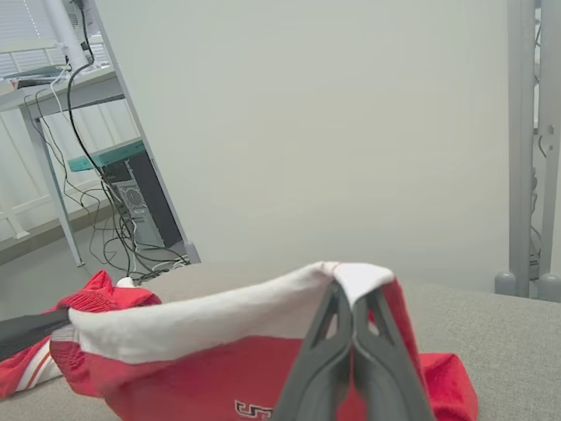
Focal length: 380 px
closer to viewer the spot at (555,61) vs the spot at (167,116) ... The spot at (555,61).
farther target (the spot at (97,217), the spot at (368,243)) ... The spot at (97,217).
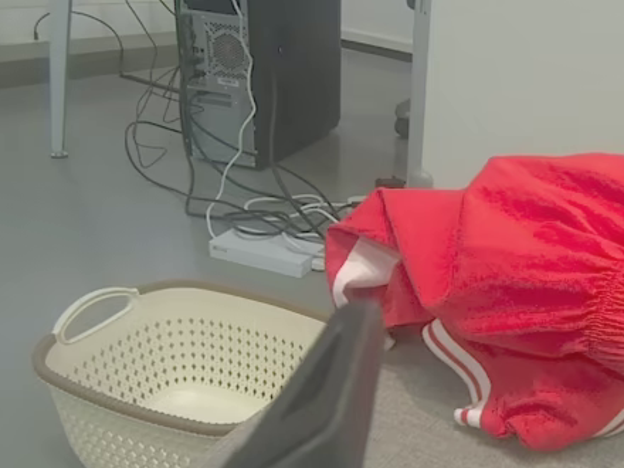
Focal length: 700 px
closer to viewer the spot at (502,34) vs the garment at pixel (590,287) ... The garment at pixel (590,287).
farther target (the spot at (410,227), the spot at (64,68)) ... The spot at (64,68).
